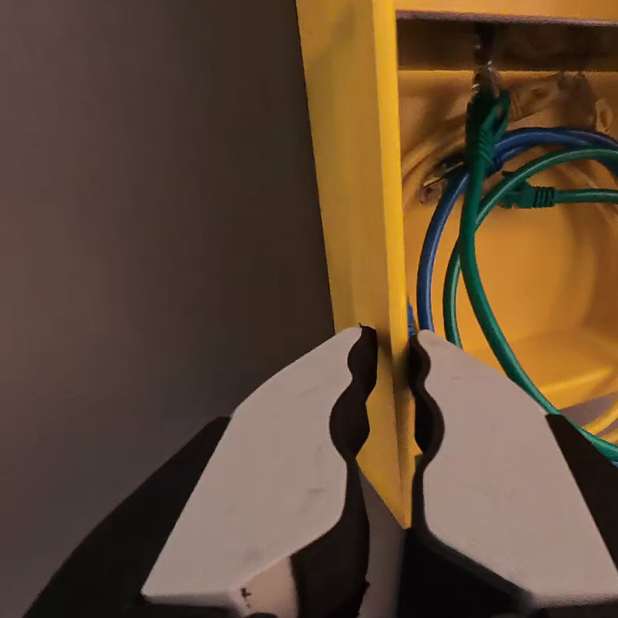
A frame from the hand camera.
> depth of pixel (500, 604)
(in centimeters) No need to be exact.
6 centimeters.
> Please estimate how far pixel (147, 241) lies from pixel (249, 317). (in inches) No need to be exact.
roughly 2 inches
